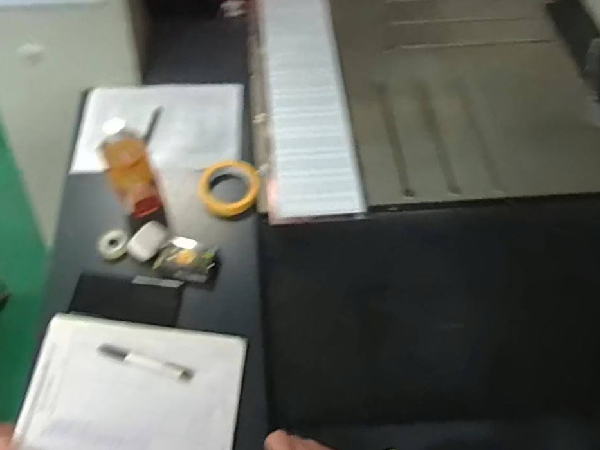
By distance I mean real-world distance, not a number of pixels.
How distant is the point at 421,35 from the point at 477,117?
0.230 meters

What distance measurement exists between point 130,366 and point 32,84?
602mm

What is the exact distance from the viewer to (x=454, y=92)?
0.951 m

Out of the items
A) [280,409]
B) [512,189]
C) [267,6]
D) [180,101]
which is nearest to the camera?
[280,409]

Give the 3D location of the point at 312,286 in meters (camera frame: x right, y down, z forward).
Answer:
(0.019, 0.093, 0.722)

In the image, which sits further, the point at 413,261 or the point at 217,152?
the point at 217,152

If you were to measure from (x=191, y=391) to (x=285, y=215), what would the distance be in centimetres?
30.7

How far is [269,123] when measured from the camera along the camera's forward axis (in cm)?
88.9

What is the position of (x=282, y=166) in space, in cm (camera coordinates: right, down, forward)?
(-3.1, -10.2, 83.8)

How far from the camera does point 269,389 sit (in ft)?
2.220

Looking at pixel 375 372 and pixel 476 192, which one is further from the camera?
pixel 476 192

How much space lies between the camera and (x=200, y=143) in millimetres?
883

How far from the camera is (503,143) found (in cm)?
85.5

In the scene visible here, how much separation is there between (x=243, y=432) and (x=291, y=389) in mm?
93

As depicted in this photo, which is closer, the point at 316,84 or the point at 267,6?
the point at 316,84

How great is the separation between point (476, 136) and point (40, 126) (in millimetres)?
853

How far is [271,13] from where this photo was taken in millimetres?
1040

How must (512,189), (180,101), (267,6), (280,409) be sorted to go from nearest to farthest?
1. (280,409)
2. (512,189)
3. (180,101)
4. (267,6)

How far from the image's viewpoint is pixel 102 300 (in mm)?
690

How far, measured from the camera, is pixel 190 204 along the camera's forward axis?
814mm

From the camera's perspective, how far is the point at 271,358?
2.274 feet

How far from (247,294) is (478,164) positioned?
0.457 m

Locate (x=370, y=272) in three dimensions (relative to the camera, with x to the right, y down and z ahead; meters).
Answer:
(0.106, 0.071, 0.728)
